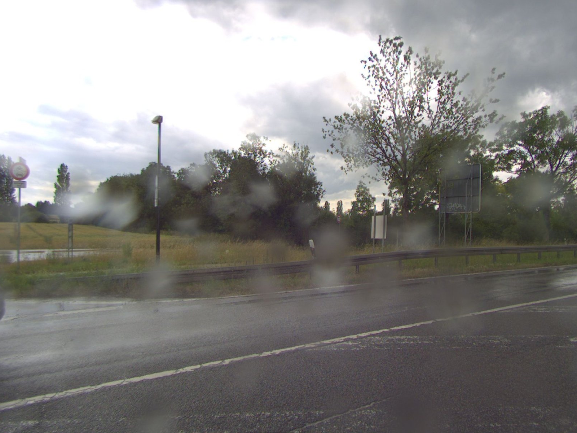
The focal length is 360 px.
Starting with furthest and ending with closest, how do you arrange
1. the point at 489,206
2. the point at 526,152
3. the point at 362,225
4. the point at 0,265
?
the point at 489,206 > the point at 362,225 > the point at 526,152 > the point at 0,265

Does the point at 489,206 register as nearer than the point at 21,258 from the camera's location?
No

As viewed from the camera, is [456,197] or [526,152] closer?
[456,197]

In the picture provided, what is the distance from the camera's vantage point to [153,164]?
5819cm

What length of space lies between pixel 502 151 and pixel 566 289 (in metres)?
24.7

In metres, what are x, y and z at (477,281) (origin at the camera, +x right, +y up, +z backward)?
(4.89, -1.62, -9.34)

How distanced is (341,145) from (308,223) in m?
14.9

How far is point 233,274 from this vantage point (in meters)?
9.09

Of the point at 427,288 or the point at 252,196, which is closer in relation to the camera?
the point at 427,288

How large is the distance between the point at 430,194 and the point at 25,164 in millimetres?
37114

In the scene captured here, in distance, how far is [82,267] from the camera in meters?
3.64

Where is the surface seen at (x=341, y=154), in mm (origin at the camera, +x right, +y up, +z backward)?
(3304, 3749, -22483)

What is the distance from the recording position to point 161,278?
843cm

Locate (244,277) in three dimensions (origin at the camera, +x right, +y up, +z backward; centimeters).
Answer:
(-114, -150, -914)

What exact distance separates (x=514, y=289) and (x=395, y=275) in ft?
9.98

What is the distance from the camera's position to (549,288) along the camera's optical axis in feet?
28.2

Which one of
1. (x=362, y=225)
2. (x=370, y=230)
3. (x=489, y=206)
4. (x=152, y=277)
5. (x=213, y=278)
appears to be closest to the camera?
(x=152, y=277)

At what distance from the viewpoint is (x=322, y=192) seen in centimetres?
3770

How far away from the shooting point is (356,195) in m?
39.2

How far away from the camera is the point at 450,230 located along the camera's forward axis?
41.6 m

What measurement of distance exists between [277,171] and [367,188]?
35.1 ft

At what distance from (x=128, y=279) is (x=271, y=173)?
27.8m

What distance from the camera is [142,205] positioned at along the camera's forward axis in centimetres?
5801
